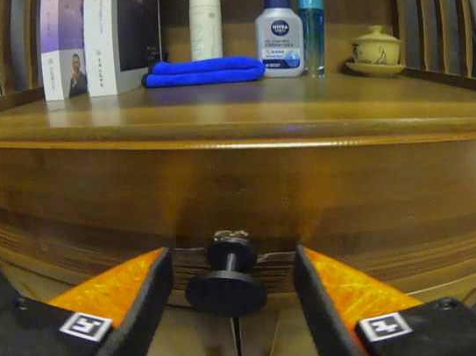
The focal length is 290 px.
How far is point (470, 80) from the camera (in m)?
0.241
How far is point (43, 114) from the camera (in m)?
0.200
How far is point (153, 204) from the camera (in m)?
0.149
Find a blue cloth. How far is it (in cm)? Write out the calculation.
Location: (205, 76)
Opposite edges: (147, 75), (264, 67)
Span in the image = sqrt((264 - 147)^2 + (75 - 67)^2) = 117 px
True span ≈ 13.1 cm
Depth = focal length * true span / span in the image = 290 * 13.1 / 117 = 32.5 cm
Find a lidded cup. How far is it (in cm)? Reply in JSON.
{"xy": [376, 50], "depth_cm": 33.2}
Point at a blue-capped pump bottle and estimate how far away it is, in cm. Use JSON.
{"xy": [279, 32], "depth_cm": 32.9}
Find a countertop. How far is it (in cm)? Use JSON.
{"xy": [251, 115], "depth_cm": 15.7}
